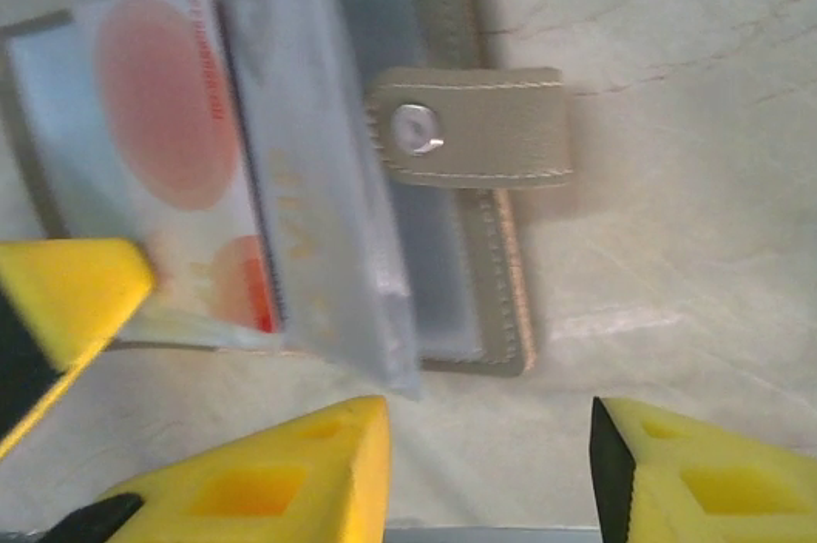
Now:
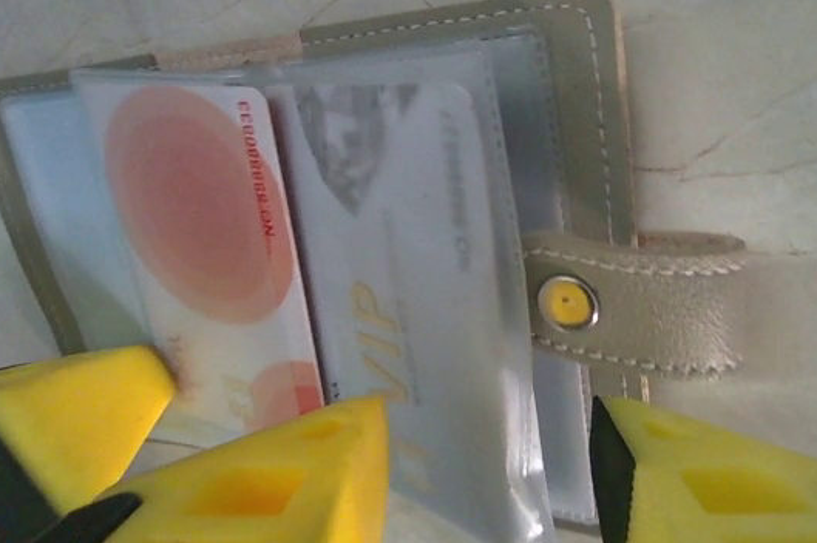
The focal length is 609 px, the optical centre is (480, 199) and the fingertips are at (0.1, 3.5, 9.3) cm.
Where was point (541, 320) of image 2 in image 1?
[399, 150]
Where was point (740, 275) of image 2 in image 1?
[556, 93]
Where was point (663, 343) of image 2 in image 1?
[494, 154]
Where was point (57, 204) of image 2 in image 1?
[56, 121]
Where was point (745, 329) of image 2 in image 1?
[566, 145]
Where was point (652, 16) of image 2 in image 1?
out of view
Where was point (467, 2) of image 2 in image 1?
out of view
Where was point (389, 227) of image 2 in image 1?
[282, 89]
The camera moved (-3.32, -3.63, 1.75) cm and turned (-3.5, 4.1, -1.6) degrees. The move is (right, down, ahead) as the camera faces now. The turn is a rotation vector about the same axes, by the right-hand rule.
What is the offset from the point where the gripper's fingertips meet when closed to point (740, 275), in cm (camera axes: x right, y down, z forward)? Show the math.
In image 1: (556, 93)
Lens distortion: small
Without the rotation = (556, 93) rotated by (3.5, -4.1, 1.6) degrees = (516, 57)
Disparity in x = 516 - 740 = -224 px
Pixels from centre = 516 - 480 = 36 px
Depth = (focal length · move right - pixels from centre · move ahead) / disparity = (609 · (-3.32) - 36 · 1.75) / (-224) = (-2021.88 - 63) / (-224) = -2084.88 / (-224) = 9.3 cm
Right of the camera = (x - centre x) · depth / focal length = (740 - 480) · 9.3 / 609 = 4.0 cm
Down from the camera = (y - centre y) · depth / focal length = (275 - 199) · 9.3 / 609 = 1.2 cm
Offset = (right, down, depth) - fingertips = (4.0, 1.2, 9.3) - (0.1, 3.5, 9.3) = (3.9, -2.3, 0.0) cm
Is that point where the fingertips would close? no
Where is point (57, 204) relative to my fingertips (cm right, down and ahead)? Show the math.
In image 1: (56, 121)
Lens distortion: small
Without the rotation = (56, 121) rotated by (3.5, -4.1, 1.6) degrees = (-14, 64)
Disparity in y = 64 - 204 = -140 px
Pixels from centre = 64 - 199 = -135 px
Depth = (focal length · move down - pixels from centre · move ahead) / disparity = (609 · (-3.63) - (-135) · 1.75) / (-140) = (-2210.67 - (-236.25)) / (-140) = -1974.42 / (-140) = 14.1 cm
Right of the camera = (x - centre x) · depth / focal length = (57 - 480) · 14.1 / 609 = -9.8 cm
Down from the camera = (y - centre y) · depth / focal length = (204 - 199) · 14.1 / 609 = 0.1 cm
Offset = (right, down, depth) - fingertips = (-9.8, 0.1, 14.1) - (0.1, 3.5, 9.3) = (-9.9, -3.4, 4.8) cm
Is that point where the fingertips would close? no
